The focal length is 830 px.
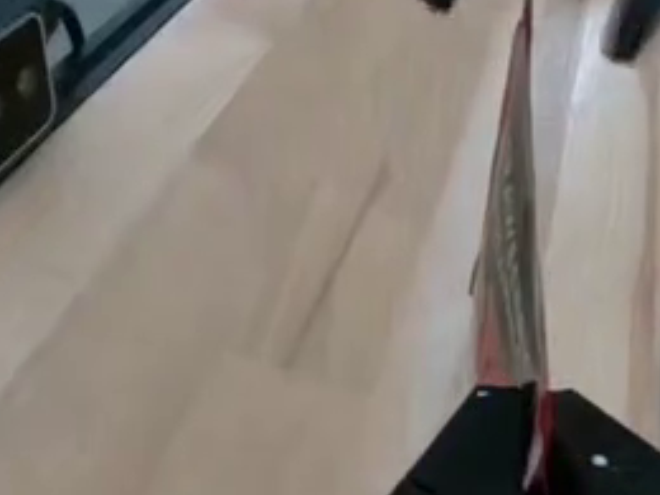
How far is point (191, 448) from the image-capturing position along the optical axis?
233mm

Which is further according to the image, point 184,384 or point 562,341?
point 562,341

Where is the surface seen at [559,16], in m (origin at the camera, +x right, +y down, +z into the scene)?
(0.132, -0.132, 0.467)

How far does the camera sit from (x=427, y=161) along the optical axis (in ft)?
1.131

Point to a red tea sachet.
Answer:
[511,209]

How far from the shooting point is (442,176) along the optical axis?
0.340 m

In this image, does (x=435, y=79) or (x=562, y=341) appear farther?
(x=435, y=79)

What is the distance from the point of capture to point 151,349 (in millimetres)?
254

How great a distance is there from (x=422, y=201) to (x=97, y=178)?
0.118 metres

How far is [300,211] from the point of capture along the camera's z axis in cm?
30.8

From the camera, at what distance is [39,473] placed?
221 millimetres

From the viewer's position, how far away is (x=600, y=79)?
427 millimetres

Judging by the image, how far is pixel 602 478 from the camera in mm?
74

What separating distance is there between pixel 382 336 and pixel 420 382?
20 millimetres

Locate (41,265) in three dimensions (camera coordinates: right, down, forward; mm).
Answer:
(-86, 6, 268)

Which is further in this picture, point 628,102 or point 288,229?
point 628,102

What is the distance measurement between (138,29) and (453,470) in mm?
325

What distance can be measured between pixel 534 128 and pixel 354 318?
0.512 feet
